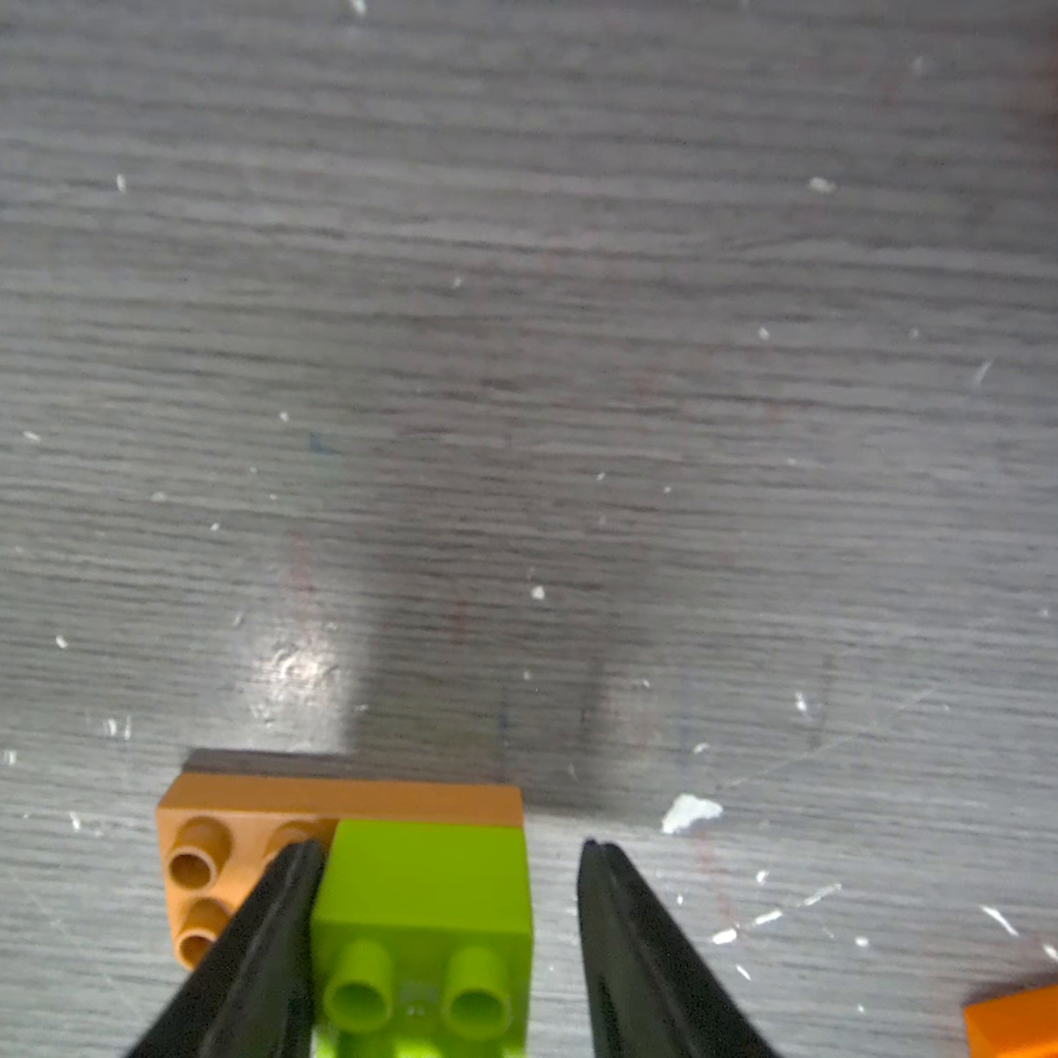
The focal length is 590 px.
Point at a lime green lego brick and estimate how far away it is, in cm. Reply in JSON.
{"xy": [425, 912], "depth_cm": 7.8}
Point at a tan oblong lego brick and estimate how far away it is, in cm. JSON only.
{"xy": [231, 821], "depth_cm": 9.8}
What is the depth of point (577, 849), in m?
0.11
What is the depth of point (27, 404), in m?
0.09
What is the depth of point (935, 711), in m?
0.10
